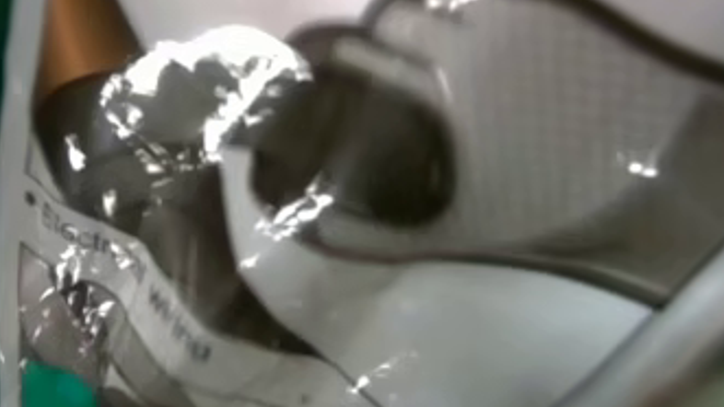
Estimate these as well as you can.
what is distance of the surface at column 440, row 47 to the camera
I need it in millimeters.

69 mm.

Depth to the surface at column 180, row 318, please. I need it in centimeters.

About 7.8 cm from the camera.

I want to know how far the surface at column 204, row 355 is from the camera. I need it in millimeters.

The depth is 77 mm.

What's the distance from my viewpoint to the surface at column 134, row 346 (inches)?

Maybe 3.2 in.

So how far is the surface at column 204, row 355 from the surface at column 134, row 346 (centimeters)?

About 1.0 cm apart.

